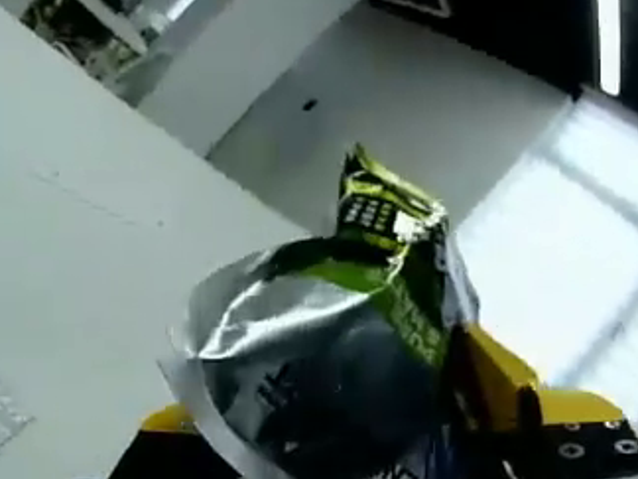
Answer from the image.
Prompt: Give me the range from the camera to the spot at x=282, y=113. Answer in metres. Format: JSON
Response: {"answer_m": 3.691}

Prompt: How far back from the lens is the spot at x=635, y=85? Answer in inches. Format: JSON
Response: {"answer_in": 81.5}

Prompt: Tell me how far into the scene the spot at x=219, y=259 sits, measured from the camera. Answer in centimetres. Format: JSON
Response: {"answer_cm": 75.9}

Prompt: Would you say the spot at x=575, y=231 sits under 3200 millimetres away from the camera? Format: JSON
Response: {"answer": true}

